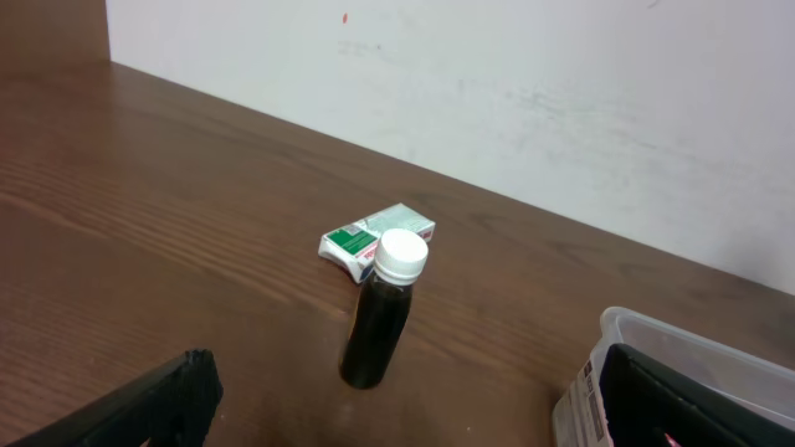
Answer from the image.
the dark bottle z-depth (meters): 0.230
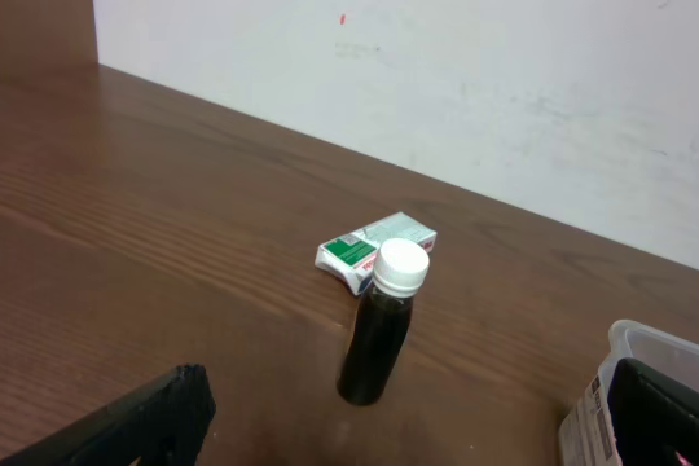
the dark bottle z-depth (meters): 0.230
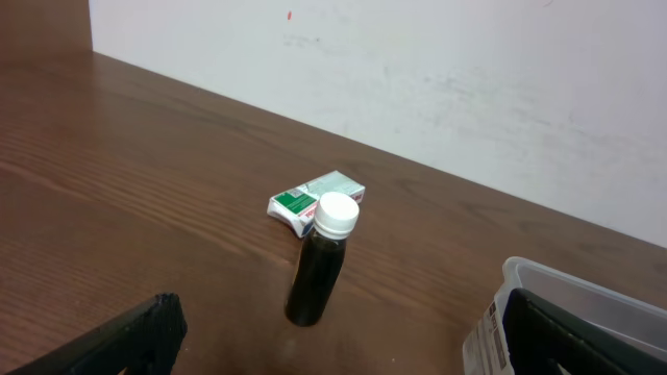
the dark bottle z-depth (meters): 0.231
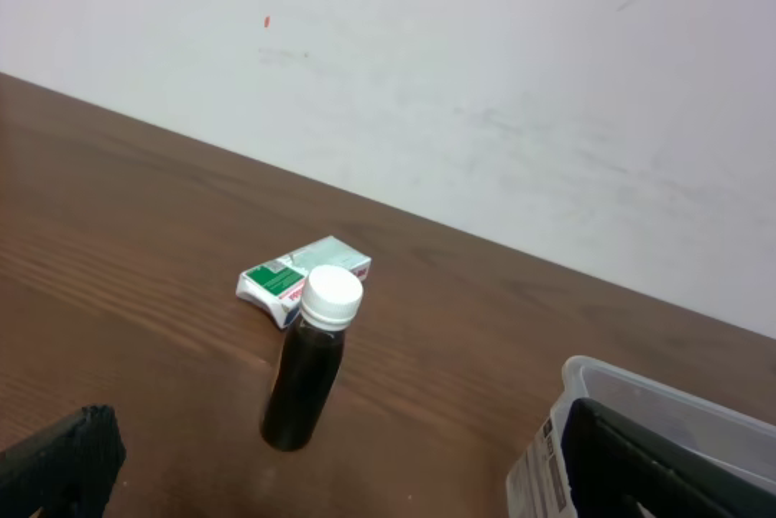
the dark bottle z-depth (meters): 0.230
